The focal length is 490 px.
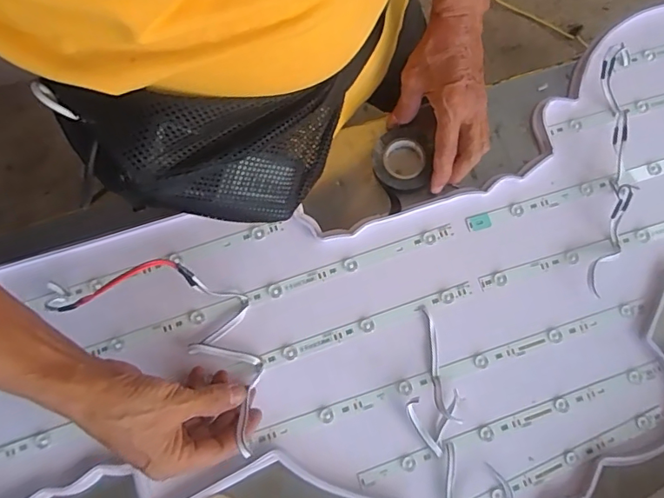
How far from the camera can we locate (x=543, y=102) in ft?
1.59

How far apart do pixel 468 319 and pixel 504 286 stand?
0.05 meters

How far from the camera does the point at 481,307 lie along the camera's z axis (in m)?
0.48

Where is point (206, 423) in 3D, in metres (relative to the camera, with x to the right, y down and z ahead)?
(-0.107, 0.152, 0.466)

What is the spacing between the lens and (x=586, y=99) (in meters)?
0.48

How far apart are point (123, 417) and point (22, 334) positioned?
0.09m

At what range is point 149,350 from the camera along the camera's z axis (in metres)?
0.51

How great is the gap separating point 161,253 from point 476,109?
1.121ft

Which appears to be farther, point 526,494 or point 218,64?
point 526,494

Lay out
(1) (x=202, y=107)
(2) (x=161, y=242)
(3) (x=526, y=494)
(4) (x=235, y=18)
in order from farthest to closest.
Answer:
1. (2) (x=161, y=242)
2. (3) (x=526, y=494)
3. (1) (x=202, y=107)
4. (4) (x=235, y=18)

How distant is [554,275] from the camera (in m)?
0.47

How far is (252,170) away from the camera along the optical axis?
0.38 meters

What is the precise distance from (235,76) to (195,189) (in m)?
0.09

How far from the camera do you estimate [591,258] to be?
18.07 inches

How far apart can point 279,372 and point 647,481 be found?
362mm

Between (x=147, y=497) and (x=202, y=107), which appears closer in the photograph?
(x=202, y=107)

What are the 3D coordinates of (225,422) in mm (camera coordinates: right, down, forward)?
(-91, 153, 469)

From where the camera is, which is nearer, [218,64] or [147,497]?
[218,64]

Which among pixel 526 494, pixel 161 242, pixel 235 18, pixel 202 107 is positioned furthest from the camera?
pixel 161 242

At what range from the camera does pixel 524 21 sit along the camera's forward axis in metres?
1.37

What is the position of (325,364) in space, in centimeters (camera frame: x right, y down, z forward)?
(-0.3, 10.9, 48.5)

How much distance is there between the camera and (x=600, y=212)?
1.540 feet

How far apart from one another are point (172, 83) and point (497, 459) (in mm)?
416
